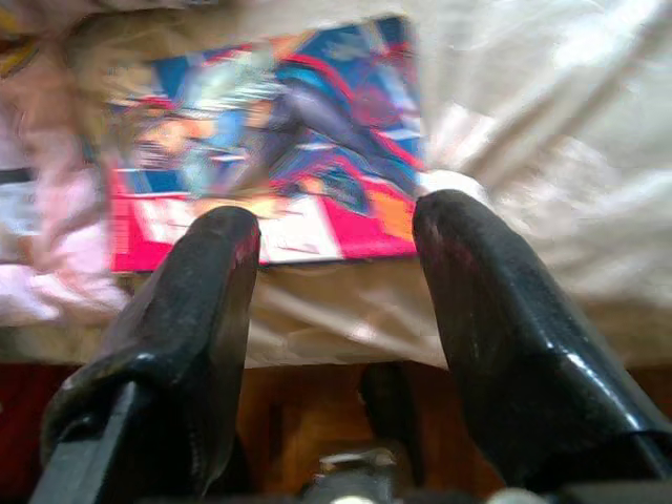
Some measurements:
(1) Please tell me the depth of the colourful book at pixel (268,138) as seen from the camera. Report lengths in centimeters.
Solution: 27.6 centimeters
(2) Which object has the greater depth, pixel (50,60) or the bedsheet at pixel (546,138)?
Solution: Pixel (50,60)
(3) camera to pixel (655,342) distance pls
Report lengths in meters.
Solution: 0.254 meters
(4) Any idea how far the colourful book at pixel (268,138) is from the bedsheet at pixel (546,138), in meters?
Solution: 0.176 meters
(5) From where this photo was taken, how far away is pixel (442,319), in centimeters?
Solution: 8.9 centimeters
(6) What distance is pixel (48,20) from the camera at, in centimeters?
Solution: 29.6 centimeters
